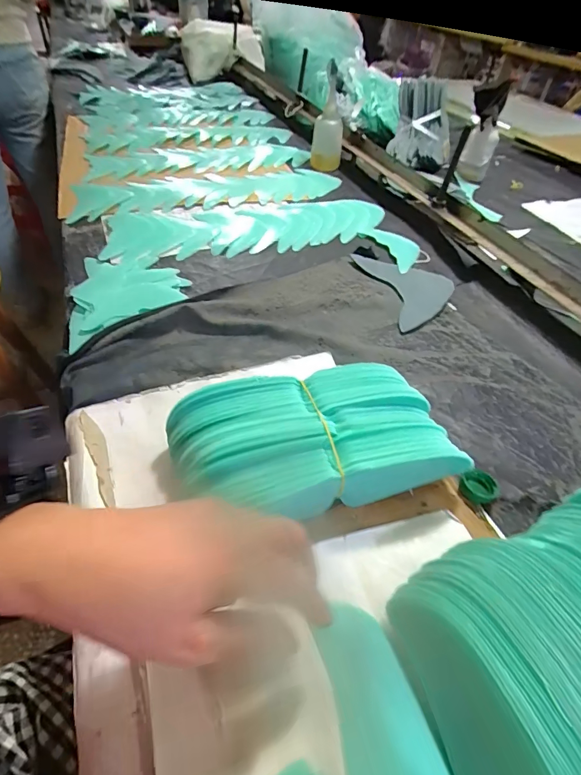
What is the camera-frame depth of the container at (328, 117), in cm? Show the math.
Opposite edges: (334, 60), (322, 172)
Actual size parallel to the image plane: about 24.1 cm
Size in the image = sqrt((334 - 322)^2 + (172 - 60)^2) = 113 px
Focal length: about 400 px
Distance from the camera = focal length * actual size / size in the image = 400 * 24.1 / 113 = 85.3 cm
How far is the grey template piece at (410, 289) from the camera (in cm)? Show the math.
Opposite edges: (354, 253), (408, 333)
Actual size parallel to the image plane: about 14.1 cm
Size in the image = sqrt((408 - 354)^2 + (333 - 253)^2) = 97 px
Distance from the camera = focal length * actual size / size in the image = 400 * 14.1 / 97 = 58.1 cm
